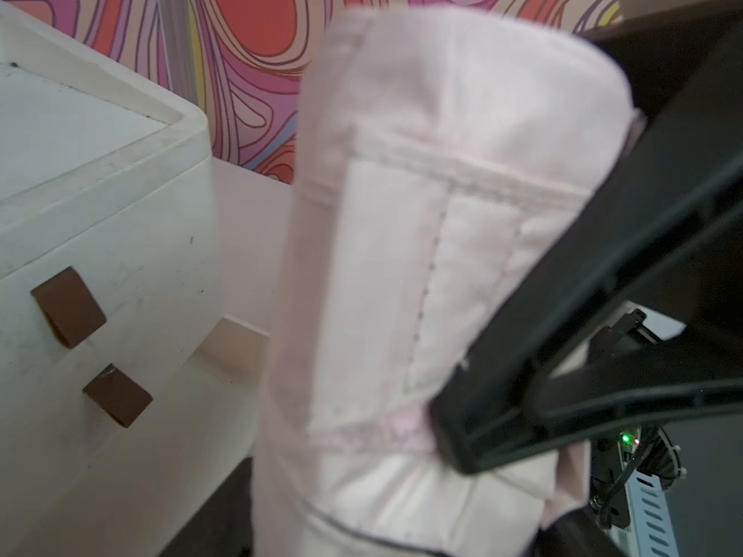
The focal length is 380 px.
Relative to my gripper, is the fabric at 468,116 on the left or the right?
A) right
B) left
A
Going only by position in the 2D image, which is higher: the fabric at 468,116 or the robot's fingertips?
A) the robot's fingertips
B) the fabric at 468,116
B
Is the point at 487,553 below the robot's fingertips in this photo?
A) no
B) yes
B
